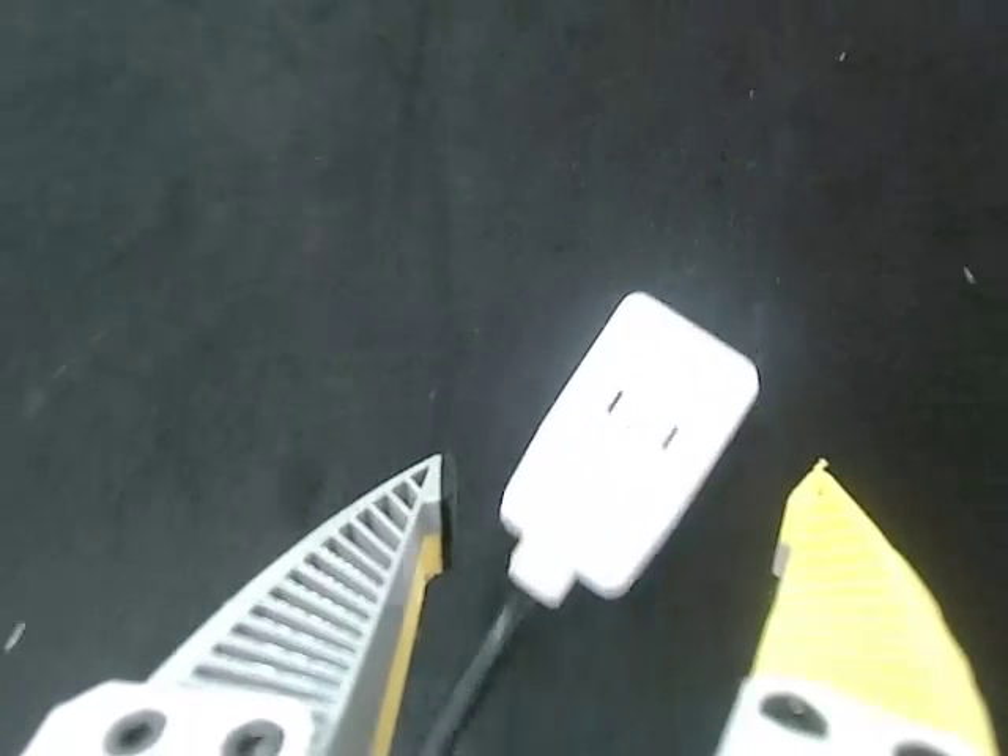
true length of the white outlet socket at 630,443:
2.4 inches.
the white outlet socket at 630,443 measured width:
1.2 inches.
the white outlet socket at 630,443 depth:
5.3 inches.
